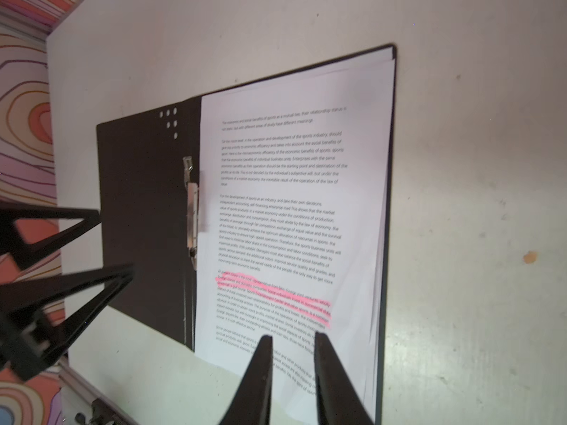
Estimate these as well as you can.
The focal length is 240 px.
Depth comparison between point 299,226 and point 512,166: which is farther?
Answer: Point 299,226
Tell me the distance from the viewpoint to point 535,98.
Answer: 5.4 inches
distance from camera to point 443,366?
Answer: 6.8 inches
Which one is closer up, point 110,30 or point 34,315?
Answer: Point 34,315
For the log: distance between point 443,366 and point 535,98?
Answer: 7.0 inches
